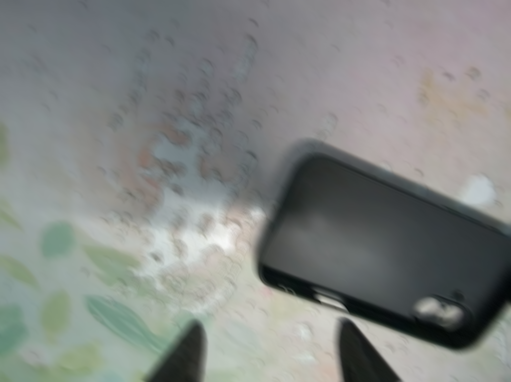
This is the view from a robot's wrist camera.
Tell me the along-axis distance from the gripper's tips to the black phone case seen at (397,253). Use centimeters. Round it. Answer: 5 centimeters
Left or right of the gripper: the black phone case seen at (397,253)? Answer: right
